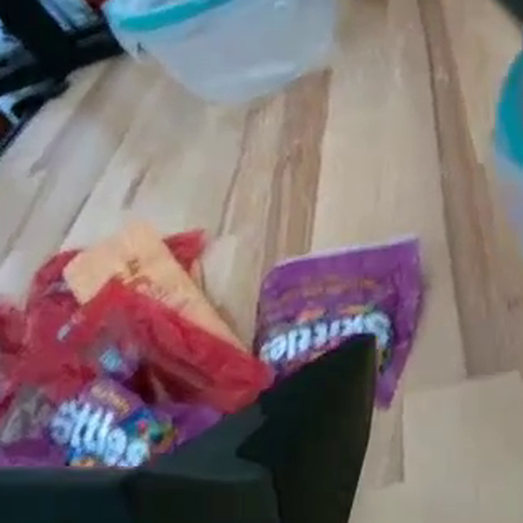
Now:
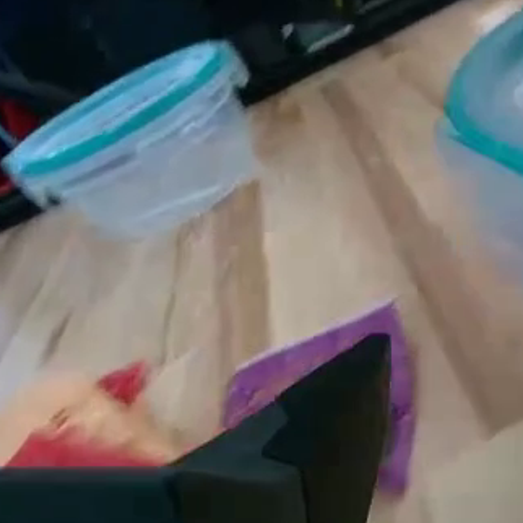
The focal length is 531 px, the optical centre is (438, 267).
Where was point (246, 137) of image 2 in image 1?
[329, 13]
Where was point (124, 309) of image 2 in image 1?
[195, 173]
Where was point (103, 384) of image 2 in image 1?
[169, 243]
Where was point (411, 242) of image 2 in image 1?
[453, 176]
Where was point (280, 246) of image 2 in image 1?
[337, 145]
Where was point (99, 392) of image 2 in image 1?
[165, 250]
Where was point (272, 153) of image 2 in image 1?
[350, 37]
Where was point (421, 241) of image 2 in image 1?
[462, 177]
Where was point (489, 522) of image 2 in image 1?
[444, 447]
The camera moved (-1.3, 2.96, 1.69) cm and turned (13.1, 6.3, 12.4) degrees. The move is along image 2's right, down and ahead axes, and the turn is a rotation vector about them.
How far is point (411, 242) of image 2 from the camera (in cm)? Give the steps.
Same point in image 1: (453, 176)
Lens distortion: small
Corrected for the turn = (453, 176) rotated by (-13.1, -6.3, -12.4) degrees = (388, 303)
Disparity in y = 303 - 242 = 61 px
Pixels from centre = 303 - 267 = 36 px
Depth = (focal length · move down - pixels from centre · move ahead) / disparity = (531 · 2.96 - 36 · 1.69) / 61 = (1571.76 - 60.84) / 61 = 1510.92 / 61 = 24.8 cm
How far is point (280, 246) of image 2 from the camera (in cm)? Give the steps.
Same point in image 1: (337, 145)
Lens distortion: small
Corrected for the turn = (337, 145) rotated by (-13.1, -6.3, -12.4) degrees = (267, 297)
Disparity in y = 297 - 246 = 51 px
Pixels from centre = 297 - 267 = 30 px
Depth = (focal length · move down - pixels from centre · move ahead) / disparity = (531 · 2.96 - 30 · 1.69) / 51 = (1571.76 - 50.7) / 51 = 1521.06 / 51 = 29.8 cm
